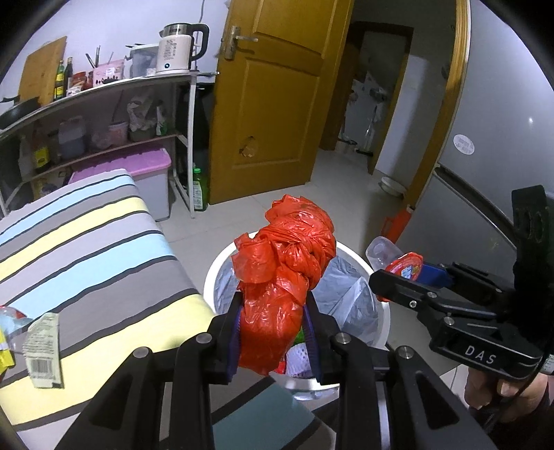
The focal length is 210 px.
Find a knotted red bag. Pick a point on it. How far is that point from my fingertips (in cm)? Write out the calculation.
Where the fingertips would meet: pixel (274, 297), depth ≈ 13.1 cm
Knotted red bag: pixel (280, 284), depth ≈ 10.2 cm
Forward = object depth − fingertip depth = 10.2 − 13.1 = -2.9 cm
Right of the fingertips ≈ 0.3 cm
Down from the fingertips ≈ -1.4 cm
Straight-line distance = √(forward² + right² + down²) = √((-2.9)² + 0.3² + (-1.4)²) = 3.2 cm
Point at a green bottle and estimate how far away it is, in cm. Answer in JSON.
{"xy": [199, 188], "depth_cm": 102.9}
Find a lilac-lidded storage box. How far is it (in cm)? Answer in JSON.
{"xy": [137, 165], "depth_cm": 77.5}
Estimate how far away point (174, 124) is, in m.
0.996
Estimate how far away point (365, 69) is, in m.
2.137
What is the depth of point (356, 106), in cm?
254.2
